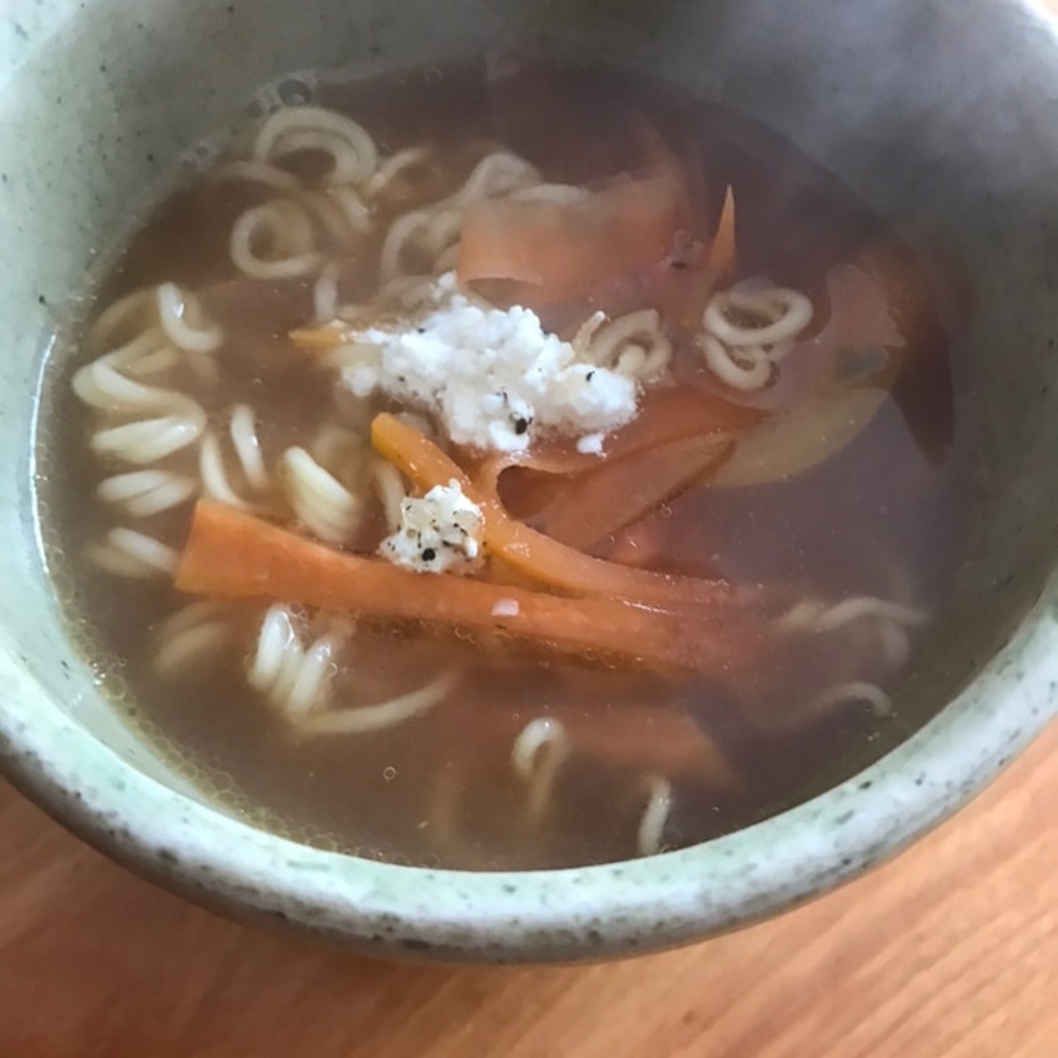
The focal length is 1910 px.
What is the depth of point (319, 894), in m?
0.165
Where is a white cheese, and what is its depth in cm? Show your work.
Location: (488, 374)
Edges: (349, 345), (636, 410)
Size in the image = √((636 − 349)² + (410 − 345)²) = 294 px
Actual size ≈ 3.5 cm
Distance = focal length × actual size ÷ size in the image = 1910 × 3.5 ÷ 294 = 22.7 cm
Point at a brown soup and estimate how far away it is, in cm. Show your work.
Location: (572, 683)
Edges: (48, 461), (964, 483)
Size in the image = √((964 − 48)² + (483 − 461)²) = 916 px
Actual size ≈ 11.0 cm
Distance = focal length × actual size ÷ size in the image = 1910 × 11.0 ÷ 916 = 22.9 cm
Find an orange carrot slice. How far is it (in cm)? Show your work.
Location: (534, 543)
Edges: (371, 442), (729, 608)
Size in the image = √((729 − 371)² + (608 − 442)²) = 395 px
Actual size ≈ 4.5 cm
Distance = focal length × actual size ÷ size in the image = 1910 × 4.5 ÷ 395 = 21.8 cm
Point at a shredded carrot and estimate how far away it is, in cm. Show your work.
Location: (429, 597)
Edges: (185, 548), (730, 655)
Size in the image = √((730 − 185)² + (655 − 548)²) = 555 px
Actual size ≈ 6.3 cm
Distance = focal length × actual size ÷ size in the image = 1910 × 6.3 ÷ 555 = 21.7 cm
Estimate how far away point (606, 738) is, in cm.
21.4
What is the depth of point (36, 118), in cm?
22.1
